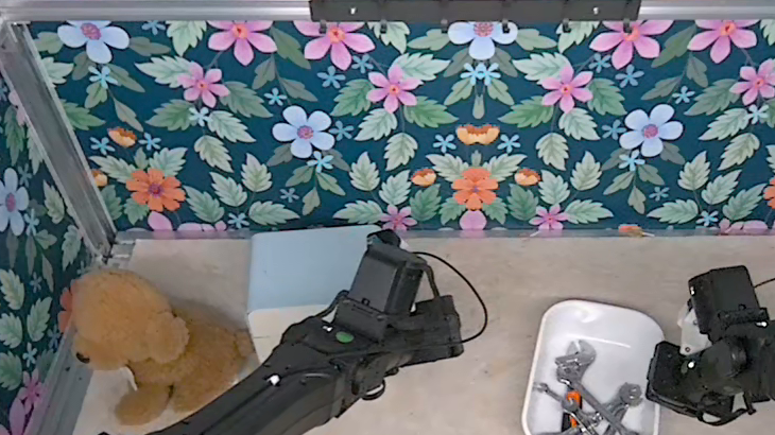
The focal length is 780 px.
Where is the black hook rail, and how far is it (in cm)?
(380, 11), 94.8 cm
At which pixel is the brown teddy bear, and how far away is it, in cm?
(113, 318), 89.7 cm
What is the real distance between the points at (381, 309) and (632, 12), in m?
0.516
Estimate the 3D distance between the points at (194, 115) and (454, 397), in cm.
53.8
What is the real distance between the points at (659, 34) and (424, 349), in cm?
53.3
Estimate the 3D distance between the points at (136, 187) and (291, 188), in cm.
23.8
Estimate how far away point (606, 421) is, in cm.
100.3
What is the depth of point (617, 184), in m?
1.197
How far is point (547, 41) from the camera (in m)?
1.016
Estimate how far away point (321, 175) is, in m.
1.181
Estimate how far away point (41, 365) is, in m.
1.109
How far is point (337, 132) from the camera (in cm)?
112.4
